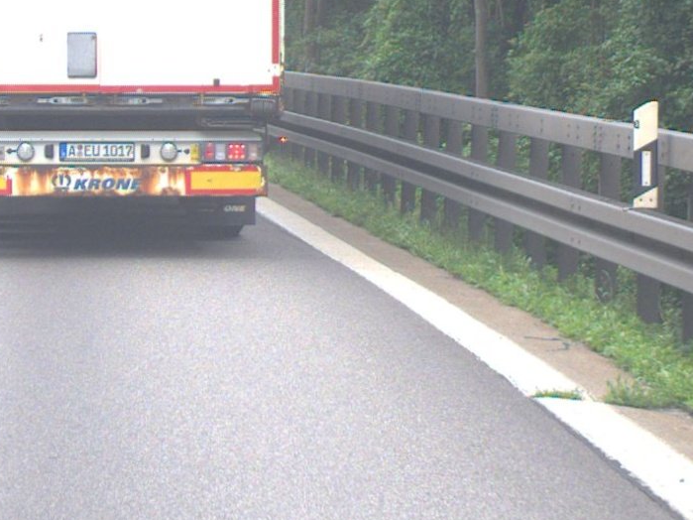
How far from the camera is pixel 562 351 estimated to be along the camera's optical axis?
1725 cm

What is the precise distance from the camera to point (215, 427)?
13.6m

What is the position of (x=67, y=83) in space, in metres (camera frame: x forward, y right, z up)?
(22.57, -1.85, 1.17)

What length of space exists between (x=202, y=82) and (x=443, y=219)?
394 centimetres

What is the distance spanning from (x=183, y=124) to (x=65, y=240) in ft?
6.37

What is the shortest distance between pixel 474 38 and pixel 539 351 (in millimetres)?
39288

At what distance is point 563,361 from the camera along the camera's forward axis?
16628 millimetres

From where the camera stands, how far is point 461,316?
62.1 feet

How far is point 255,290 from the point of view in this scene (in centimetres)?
2066

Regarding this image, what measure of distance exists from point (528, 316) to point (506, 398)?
444 centimetres

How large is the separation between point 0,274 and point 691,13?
16404 millimetres

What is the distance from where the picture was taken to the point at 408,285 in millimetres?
21265

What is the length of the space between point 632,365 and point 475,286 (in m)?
4.73

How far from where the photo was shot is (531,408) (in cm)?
1447

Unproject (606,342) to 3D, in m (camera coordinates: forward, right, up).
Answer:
(18.14, 1.37, -0.43)

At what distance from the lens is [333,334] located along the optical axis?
1776 cm

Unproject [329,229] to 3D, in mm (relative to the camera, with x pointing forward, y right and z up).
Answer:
(26497, -129, 234)

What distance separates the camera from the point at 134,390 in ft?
48.8
